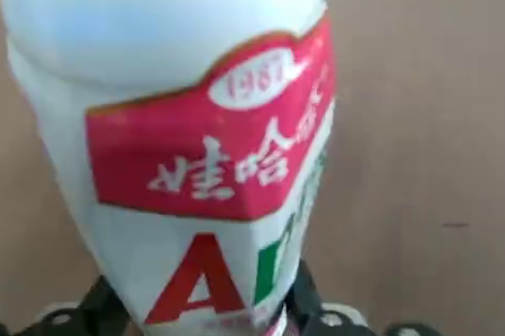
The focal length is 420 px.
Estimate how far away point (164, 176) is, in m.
0.063
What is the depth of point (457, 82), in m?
0.272
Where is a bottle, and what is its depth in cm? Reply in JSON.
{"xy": [164, 12], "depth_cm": 5.2}
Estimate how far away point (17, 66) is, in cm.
6.3
